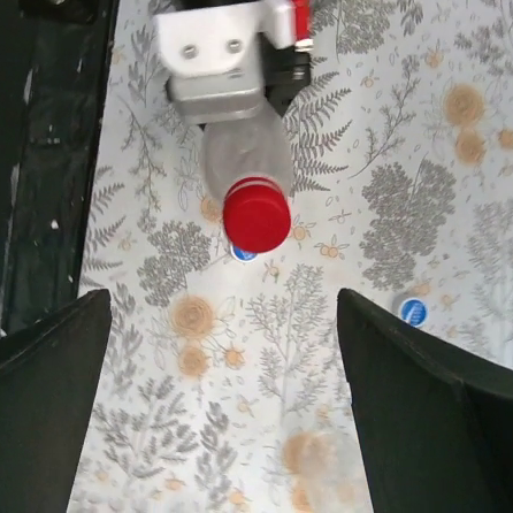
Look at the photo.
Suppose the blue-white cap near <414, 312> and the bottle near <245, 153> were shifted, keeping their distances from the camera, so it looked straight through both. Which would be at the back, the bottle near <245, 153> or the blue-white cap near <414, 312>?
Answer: The blue-white cap.
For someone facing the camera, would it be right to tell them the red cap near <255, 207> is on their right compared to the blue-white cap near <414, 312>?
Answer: Yes.
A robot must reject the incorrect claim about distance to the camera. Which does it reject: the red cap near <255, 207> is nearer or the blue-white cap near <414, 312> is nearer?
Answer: The blue-white cap is nearer.
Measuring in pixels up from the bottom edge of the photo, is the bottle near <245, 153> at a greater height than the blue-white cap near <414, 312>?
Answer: Yes.
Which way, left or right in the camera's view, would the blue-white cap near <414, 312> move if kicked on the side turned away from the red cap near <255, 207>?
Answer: Left.
